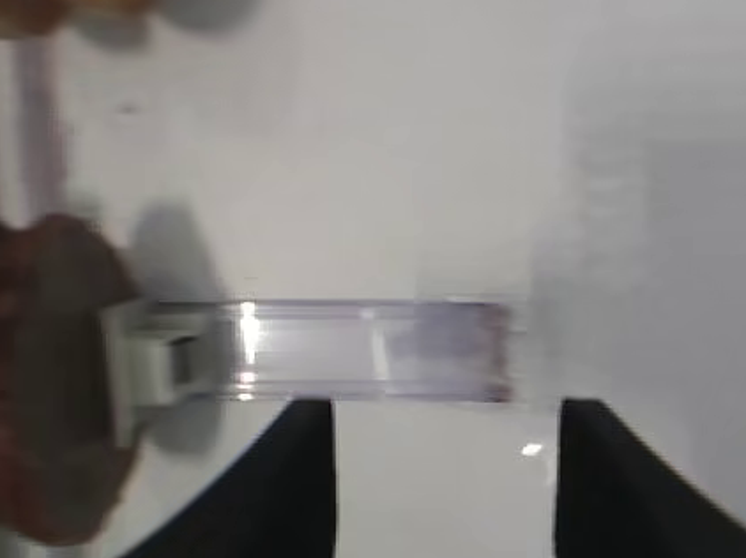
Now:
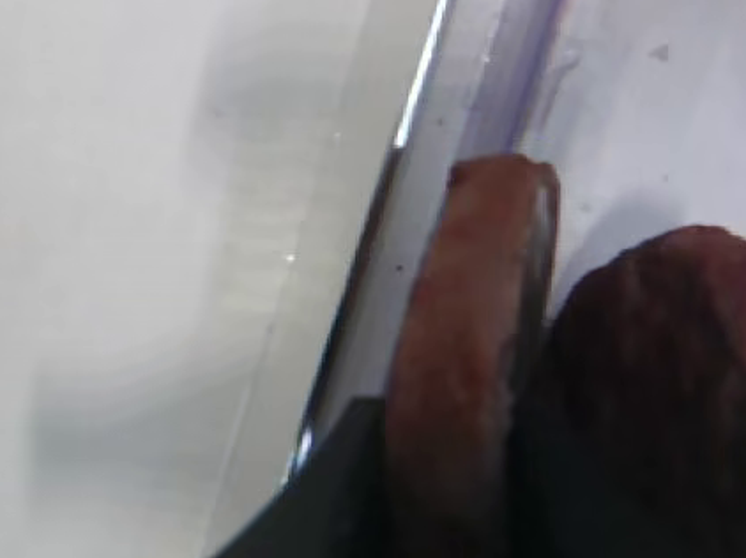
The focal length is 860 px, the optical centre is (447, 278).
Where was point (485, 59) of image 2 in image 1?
[14, 151]
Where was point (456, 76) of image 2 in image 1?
[0, 167]
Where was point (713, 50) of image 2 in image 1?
[162, 96]
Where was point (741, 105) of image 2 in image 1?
[196, 123]
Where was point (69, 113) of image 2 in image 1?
out of view
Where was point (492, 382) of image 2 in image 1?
out of view
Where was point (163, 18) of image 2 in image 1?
out of view
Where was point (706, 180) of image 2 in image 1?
[191, 179]
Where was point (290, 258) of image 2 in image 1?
out of view
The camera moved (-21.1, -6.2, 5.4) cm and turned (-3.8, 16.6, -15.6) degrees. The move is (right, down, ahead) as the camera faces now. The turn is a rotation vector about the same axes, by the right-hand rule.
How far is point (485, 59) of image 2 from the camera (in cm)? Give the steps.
In image 1: (14, 151)
Lens distortion: small
Corrected for the turn = (14, 151) rotated by (3.8, -16.6, 15.6) degrees = (-296, -121)
Shift in x = -296 - 485 = -781 px
Pixels from centre = -296 - 447 = -743 px
Depth = (focal length * move right - pixels from centre * move ahead) / shift = (860 * (-21.1) - (-743) * 5.4) / (-781) = (-18146 - (-4012.2)) / (-781) = -14133.8 / (-781) = 18.1 cm
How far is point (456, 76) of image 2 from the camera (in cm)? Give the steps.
In image 1: (0, 167)
Lens distortion: small
Corrected for the turn = (0, 167) rotated by (3.8, -16.6, 15.6) degrees = (-322, -108)
Shift in x = -322 - 456 = -778 px
Pixels from centre = -322 - 447 = -769 px
Depth = (focal length * move right - pixels from centre * move ahead) / shift = (860 * (-21.1) - (-769) * 5.4) / (-778) = (-18146 - (-4152.6)) / (-778) = -13993.4 / (-778) = 18.0 cm
